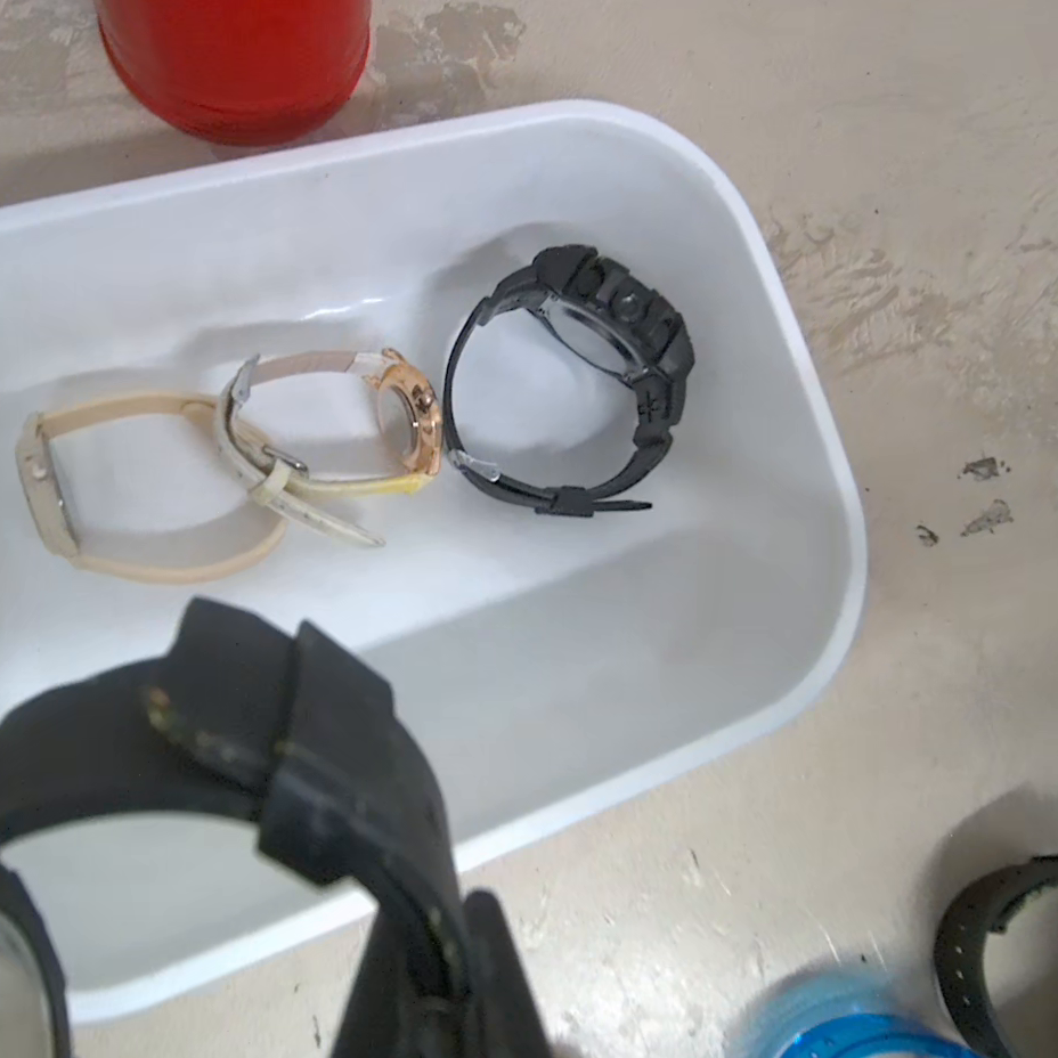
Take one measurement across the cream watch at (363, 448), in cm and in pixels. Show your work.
Physical span ~ 6.5 cm
Opposite edges: (222, 453), (442, 446)
Span in the image = sqrt((442 - 222)**2 + (453 - 446)**2) = 220 px
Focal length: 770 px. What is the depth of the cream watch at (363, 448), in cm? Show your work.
Depth = focal length * physical span / span in the image = 770 * 6.5 / 220 = 22.8 cm
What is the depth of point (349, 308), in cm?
24.4
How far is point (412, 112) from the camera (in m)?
0.27
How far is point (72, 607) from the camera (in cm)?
21.7
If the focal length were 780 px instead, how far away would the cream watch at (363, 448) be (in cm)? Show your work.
Depth = focal length * physical span / span in the image = 780 * 6.5 / 220 = 23.0 cm
